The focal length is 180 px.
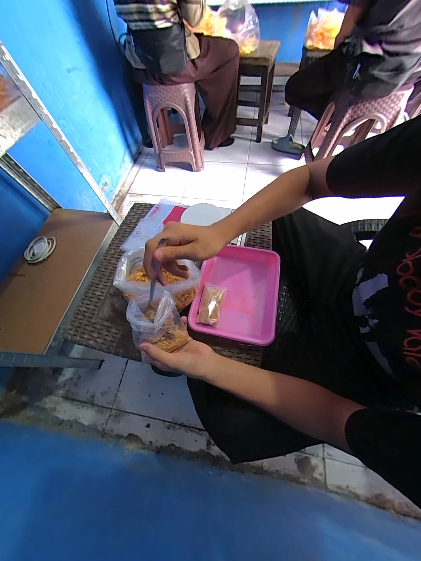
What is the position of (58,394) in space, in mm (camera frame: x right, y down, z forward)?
(-624, 467, 753)

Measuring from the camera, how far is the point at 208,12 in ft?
3.826

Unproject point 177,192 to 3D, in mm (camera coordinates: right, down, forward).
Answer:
(-215, -584, 1210)

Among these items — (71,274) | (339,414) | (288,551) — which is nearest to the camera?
(339,414)

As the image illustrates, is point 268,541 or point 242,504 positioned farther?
point 242,504

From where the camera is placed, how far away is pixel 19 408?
726 millimetres

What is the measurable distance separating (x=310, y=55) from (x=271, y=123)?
0.526m

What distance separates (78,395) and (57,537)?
1.758 feet

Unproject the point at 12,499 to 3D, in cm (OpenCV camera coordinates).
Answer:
(-38.2, 42.3, 35.4)

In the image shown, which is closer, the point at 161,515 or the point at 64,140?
the point at 161,515

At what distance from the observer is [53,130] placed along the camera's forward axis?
1.599 ft

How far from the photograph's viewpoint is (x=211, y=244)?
26.3cm

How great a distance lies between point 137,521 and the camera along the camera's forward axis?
14.37 inches

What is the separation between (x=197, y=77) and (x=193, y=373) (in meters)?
1.386

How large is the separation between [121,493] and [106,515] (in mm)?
78

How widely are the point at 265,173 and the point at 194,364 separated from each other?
1.403 metres

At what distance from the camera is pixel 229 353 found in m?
0.383

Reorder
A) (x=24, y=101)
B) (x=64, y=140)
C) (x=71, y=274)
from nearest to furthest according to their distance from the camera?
(x=24, y=101), (x=64, y=140), (x=71, y=274)

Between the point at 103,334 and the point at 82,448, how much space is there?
1.586ft

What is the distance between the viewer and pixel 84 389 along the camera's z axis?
0.758 m

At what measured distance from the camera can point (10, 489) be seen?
374 mm

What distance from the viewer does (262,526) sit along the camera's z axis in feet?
1.336

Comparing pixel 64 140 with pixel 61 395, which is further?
pixel 61 395
